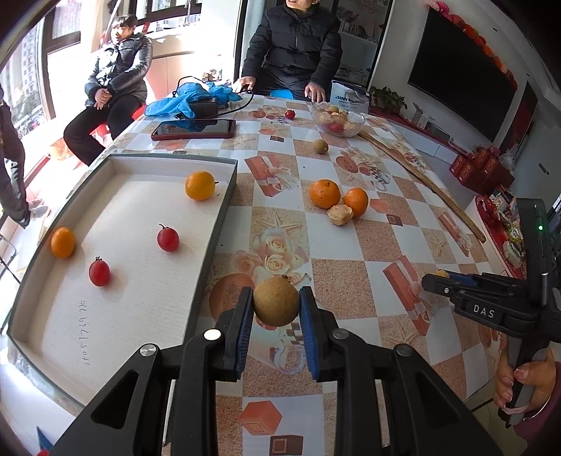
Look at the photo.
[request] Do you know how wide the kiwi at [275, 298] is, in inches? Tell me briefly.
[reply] Measured across, the kiwi at [275, 298] comes to 0.9 in.
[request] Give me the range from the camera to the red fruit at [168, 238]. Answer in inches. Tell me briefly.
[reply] The red fruit at [168, 238] lies at roughly 7.2 in from the camera.
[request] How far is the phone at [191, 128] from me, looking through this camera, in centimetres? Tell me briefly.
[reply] From the viewpoint of this photo, the phone at [191, 128] is 34.5 cm away.
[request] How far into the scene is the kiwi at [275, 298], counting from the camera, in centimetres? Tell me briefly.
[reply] From the viewpoint of this photo, the kiwi at [275, 298] is 10.5 cm away.
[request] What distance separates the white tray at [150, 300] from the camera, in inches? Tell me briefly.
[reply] Seen from the camera, the white tray at [150, 300] lies at a depth of 6.3 in.
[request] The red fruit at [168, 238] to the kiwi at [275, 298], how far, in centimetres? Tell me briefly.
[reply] The distance of the red fruit at [168, 238] from the kiwi at [275, 298] is about 13.1 cm.
